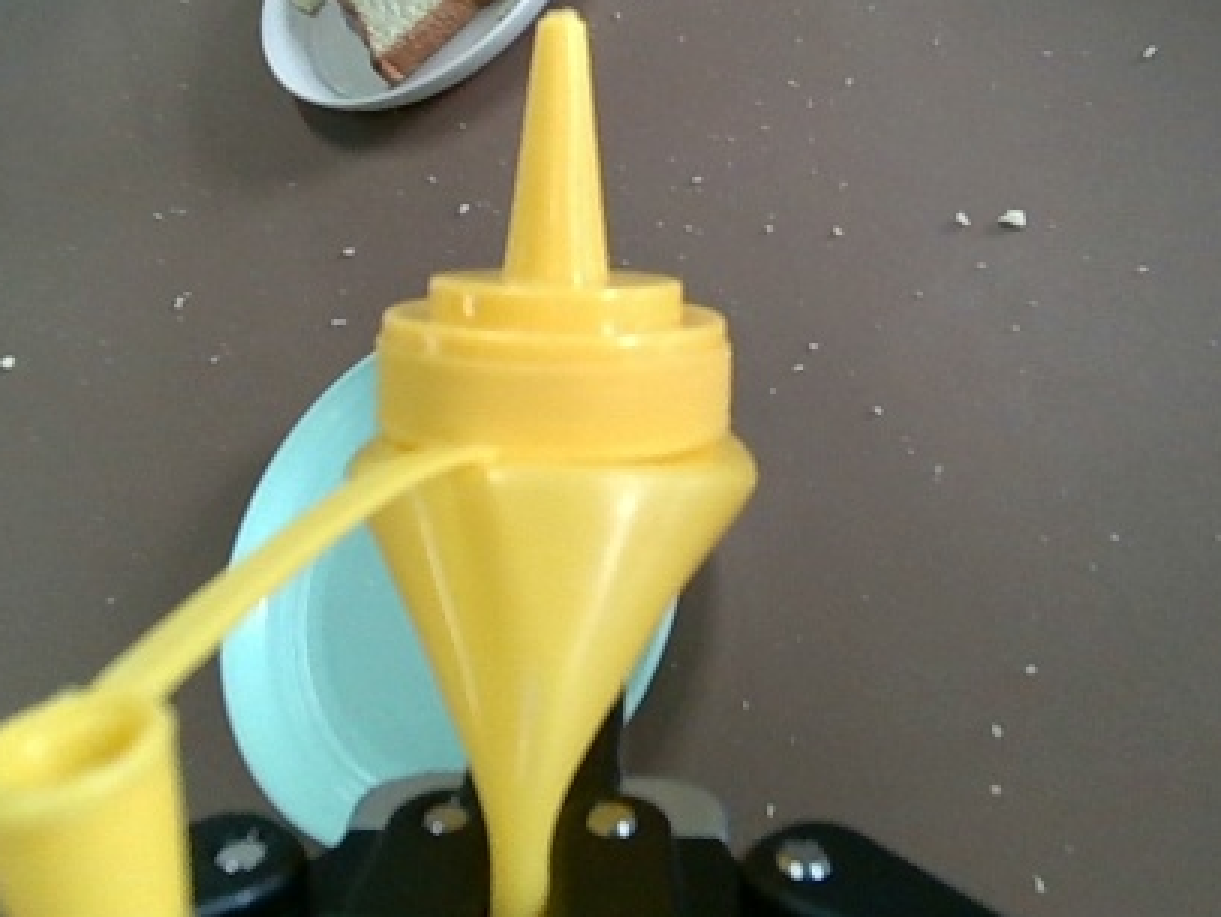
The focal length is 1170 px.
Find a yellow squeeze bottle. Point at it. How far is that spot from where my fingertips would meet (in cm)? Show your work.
Where the fingertips would meet: at (566, 735), depth ≈ 16.4 cm
Yellow squeeze bottle: at (536, 560), depth ≈ 11.7 cm
Ahead = object depth - fingertip depth = 11.7 - 16.4 = -4.7 cm
Right of the fingertips ≈ 0.0 cm
Down from the fingertips ≈ -3.5 cm
Distance = sqrt(ahead^2 + right^2 + down^2) = sqrt((-4.7)^2 + 0.0^2 + (-3.5)^2) = 5.9 cm
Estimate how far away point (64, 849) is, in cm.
7.5
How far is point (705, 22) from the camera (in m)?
0.511
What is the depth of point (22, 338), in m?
0.639
